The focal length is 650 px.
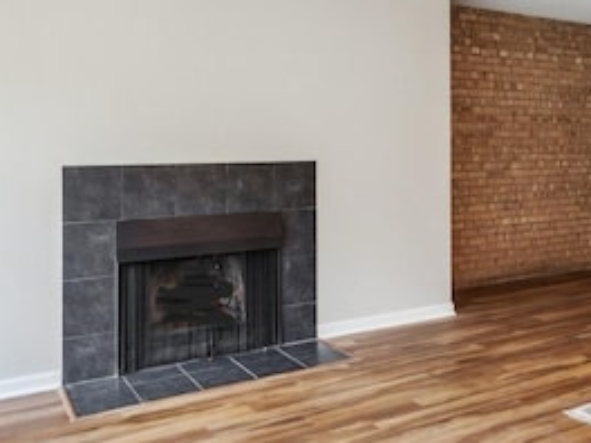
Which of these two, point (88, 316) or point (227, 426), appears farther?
point (88, 316)

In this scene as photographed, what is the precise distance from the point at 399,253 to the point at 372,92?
1.13 metres

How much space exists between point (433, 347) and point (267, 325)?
3.34 ft

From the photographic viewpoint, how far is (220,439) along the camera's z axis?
292cm

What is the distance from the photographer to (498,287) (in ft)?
18.4

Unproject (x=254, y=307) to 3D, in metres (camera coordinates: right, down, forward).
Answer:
(-0.23, 0.51, 4.07)

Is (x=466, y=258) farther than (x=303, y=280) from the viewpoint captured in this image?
Yes

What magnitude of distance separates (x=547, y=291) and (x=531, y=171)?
1.13m

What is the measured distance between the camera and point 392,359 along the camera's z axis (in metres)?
3.83

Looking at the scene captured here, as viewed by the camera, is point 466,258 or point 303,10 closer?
point 303,10

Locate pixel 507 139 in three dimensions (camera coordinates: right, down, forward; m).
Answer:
(1.90, -0.74, 5.62)

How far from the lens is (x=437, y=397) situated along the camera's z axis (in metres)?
3.26

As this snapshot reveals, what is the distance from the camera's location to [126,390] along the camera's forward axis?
3498 mm

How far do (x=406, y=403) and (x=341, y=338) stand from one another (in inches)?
43.0

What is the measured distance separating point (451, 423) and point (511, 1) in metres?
3.60

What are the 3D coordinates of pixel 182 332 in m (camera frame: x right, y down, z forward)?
(-0.62, 0.61, 3.89)

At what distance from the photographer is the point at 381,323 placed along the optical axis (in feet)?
14.7

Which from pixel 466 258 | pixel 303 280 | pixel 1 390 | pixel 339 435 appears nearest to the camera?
pixel 339 435

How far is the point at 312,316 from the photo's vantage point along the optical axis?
4.19 meters

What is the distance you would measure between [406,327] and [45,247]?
2.31 m

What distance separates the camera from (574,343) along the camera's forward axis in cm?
400

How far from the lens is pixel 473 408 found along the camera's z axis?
3102mm

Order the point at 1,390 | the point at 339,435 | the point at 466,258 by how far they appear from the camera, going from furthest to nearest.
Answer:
the point at 466,258 > the point at 1,390 > the point at 339,435
